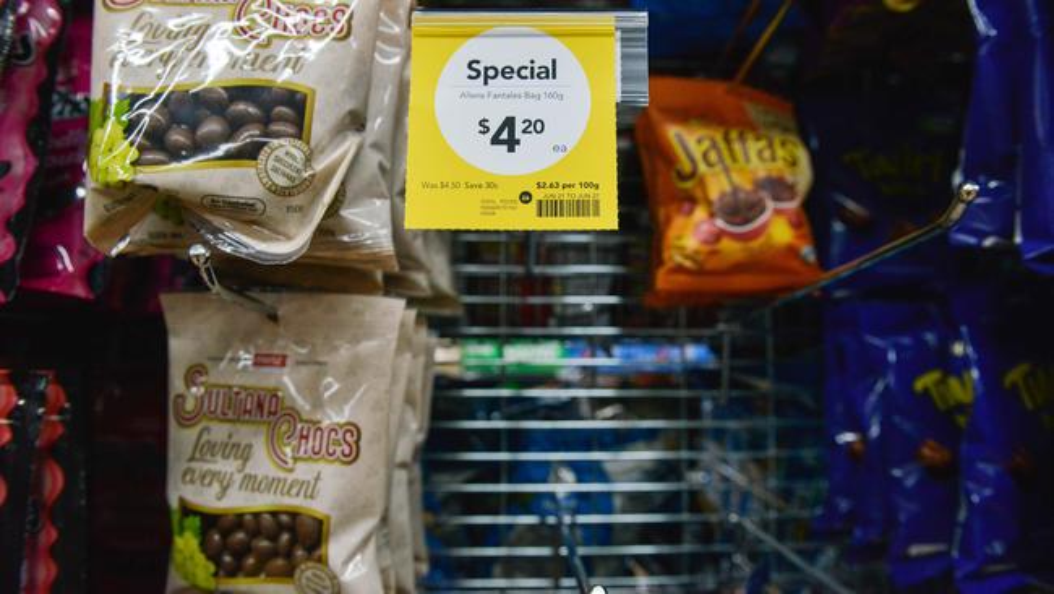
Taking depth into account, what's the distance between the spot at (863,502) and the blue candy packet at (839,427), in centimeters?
5.8cm
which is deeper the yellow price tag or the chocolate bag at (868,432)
The chocolate bag
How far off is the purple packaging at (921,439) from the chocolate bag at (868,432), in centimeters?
3.8cm
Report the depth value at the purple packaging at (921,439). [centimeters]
74.3cm
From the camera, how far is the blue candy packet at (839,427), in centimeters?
79.1cm
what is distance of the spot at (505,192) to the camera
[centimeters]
51.9cm
